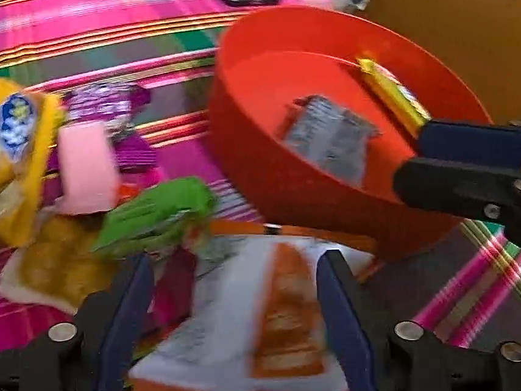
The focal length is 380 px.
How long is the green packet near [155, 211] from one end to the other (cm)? 5.8 centimeters
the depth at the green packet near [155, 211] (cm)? 14.7 centimeters
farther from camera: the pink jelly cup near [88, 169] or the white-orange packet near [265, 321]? The pink jelly cup
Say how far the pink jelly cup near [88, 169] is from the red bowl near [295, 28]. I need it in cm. 22.7 centimeters
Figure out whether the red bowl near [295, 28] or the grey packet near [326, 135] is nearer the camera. The grey packet
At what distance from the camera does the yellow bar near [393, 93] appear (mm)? 286 millimeters
